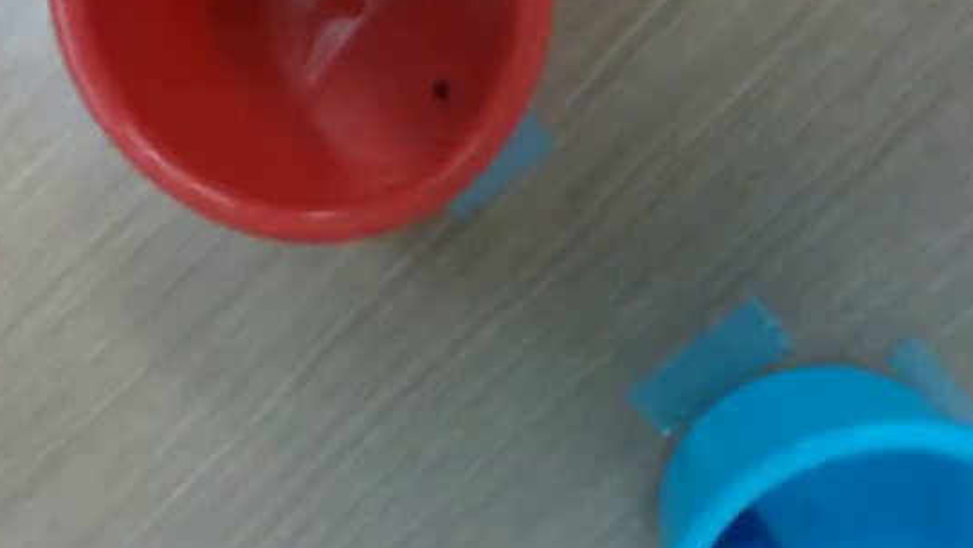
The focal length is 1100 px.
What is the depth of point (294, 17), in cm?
27.6
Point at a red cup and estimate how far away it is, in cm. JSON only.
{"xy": [312, 94], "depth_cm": 28.1}
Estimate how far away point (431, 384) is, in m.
0.307
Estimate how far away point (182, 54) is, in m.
0.256
